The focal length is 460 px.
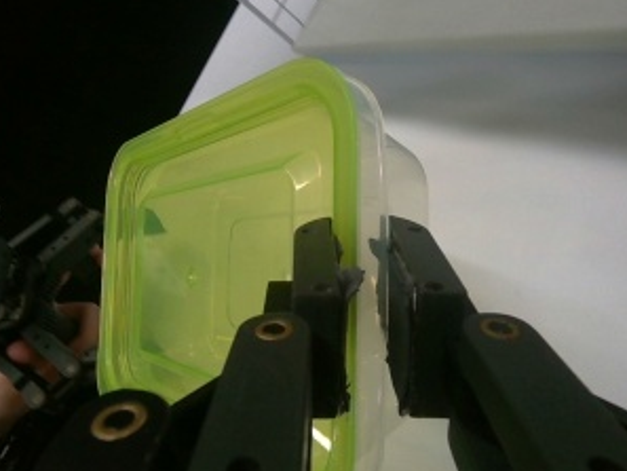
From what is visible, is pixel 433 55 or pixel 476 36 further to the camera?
pixel 433 55

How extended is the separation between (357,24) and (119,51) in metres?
0.881

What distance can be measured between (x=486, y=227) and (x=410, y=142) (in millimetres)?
70

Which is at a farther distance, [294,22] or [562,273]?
[294,22]

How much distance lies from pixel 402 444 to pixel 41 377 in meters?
0.218

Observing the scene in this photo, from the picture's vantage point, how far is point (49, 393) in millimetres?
267

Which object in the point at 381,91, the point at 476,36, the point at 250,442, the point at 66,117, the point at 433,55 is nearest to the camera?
the point at 250,442

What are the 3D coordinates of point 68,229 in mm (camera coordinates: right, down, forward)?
(-170, -5, 320)

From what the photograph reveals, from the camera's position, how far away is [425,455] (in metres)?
0.178

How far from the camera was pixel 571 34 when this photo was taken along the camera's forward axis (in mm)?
181

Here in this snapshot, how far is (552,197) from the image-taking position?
0.177m

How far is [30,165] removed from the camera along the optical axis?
1.011 m

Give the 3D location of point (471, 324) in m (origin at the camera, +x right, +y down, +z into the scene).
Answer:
(0.026, 0.014, 0.074)

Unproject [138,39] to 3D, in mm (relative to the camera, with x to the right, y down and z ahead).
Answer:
(-379, -425, 987)

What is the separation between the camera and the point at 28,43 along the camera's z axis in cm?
93.6

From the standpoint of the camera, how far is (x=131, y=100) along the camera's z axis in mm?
1029

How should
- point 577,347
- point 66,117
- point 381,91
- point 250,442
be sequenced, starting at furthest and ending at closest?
point 66,117 → point 381,91 → point 577,347 → point 250,442

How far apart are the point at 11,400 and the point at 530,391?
35.8cm

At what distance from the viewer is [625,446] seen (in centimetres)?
4.8

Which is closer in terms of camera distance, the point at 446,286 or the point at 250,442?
the point at 250,442

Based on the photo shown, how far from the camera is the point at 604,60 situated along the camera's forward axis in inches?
7.10

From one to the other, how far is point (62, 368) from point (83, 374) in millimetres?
14

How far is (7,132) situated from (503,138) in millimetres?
1073
